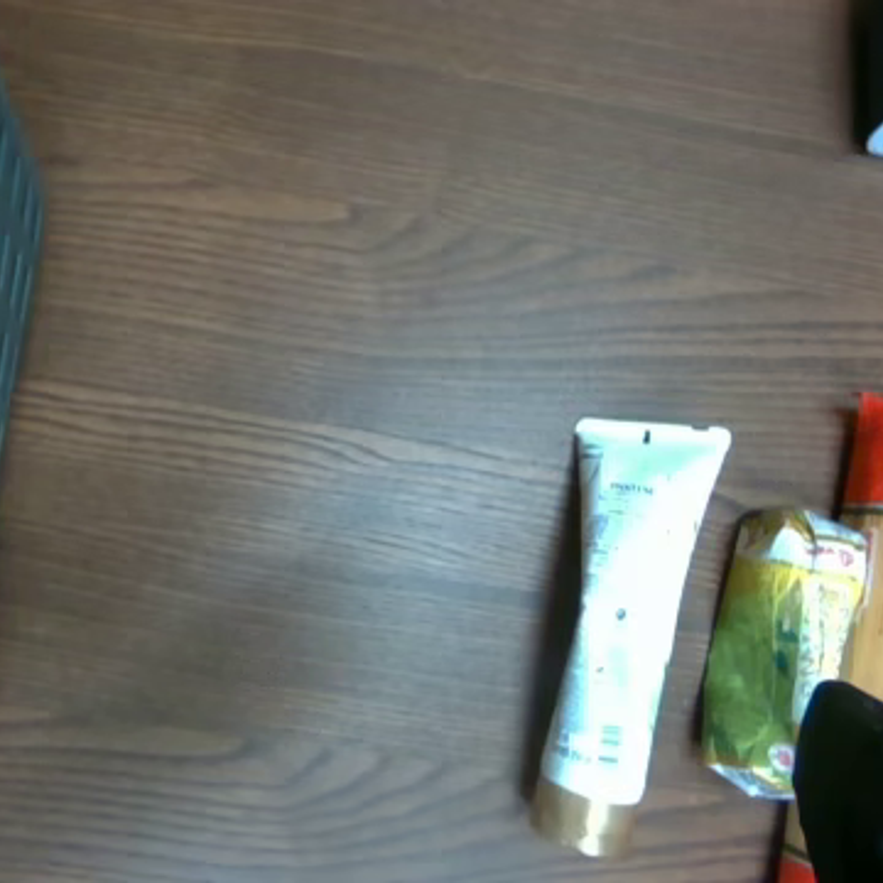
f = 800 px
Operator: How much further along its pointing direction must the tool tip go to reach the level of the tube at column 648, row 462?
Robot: about 28.2 centimeters
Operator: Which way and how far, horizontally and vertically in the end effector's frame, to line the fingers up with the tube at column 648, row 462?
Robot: right by 14.0 centimeters / down by 11.1 centimeters
